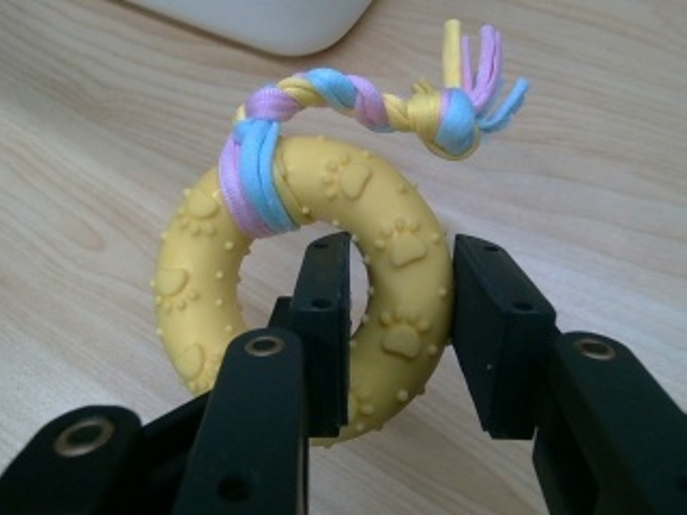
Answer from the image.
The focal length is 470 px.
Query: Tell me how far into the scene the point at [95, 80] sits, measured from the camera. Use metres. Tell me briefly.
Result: The depth is 0.235 metres.
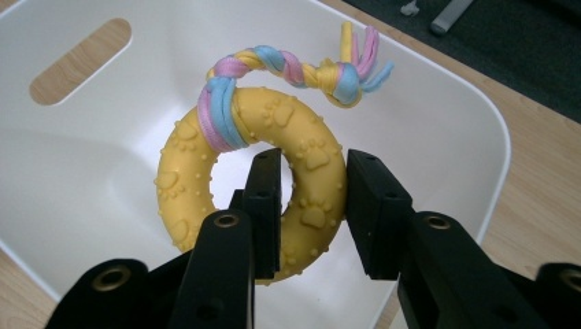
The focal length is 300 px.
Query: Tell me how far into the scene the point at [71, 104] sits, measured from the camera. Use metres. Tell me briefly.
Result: The depth is 0.223 metres.
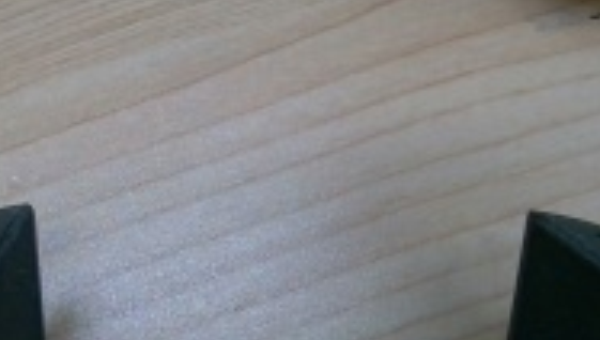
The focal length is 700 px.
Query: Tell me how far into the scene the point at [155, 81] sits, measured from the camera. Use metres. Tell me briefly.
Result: The depth is 0.131 metres.
